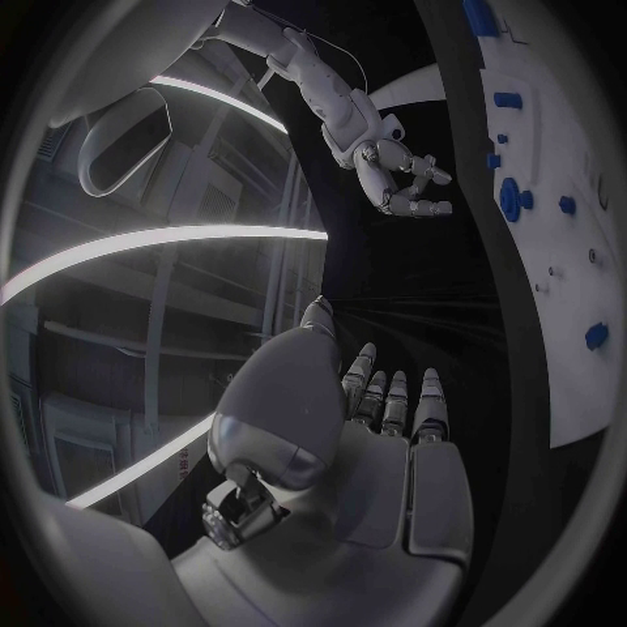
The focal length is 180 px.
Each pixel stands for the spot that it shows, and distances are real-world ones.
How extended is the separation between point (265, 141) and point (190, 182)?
59.01 inches

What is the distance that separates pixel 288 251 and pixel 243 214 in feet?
2.571

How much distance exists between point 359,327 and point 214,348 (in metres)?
1.715

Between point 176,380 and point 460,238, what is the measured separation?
2.836m

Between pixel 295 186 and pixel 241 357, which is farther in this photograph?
pixel 295 186

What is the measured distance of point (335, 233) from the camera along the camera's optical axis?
1.653 metres

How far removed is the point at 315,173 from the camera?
1316mm

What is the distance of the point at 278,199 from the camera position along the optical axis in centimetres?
271.5

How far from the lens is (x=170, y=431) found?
145.5 centimetres

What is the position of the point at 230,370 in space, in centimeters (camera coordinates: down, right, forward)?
(56.0, -107.8, 205.9)

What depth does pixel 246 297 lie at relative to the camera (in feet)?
7.330

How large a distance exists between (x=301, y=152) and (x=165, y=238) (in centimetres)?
118.7

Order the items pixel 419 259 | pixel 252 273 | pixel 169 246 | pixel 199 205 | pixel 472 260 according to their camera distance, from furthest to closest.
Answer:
pixel 252 273 > pixel 199 205 > pixel 169 246 > pixel 419 259 > pixel 472 260

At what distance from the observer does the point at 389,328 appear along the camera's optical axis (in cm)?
94.8

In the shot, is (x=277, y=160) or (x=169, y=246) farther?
(x=277, y=160)

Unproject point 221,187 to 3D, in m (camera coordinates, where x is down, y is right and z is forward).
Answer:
(-1.346, -1.254, 1.944)

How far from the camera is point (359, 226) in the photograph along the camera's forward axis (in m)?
1.494

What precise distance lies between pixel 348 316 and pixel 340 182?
874mm

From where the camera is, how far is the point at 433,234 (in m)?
1.049

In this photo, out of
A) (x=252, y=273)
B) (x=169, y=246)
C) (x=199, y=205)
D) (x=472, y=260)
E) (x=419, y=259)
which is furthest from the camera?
(x=252, y=273)

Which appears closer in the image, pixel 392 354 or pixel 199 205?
pixel 392 354

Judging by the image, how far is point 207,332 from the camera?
184.7cm

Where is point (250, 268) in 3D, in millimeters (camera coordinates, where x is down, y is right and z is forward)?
(-497, -889, 2278)
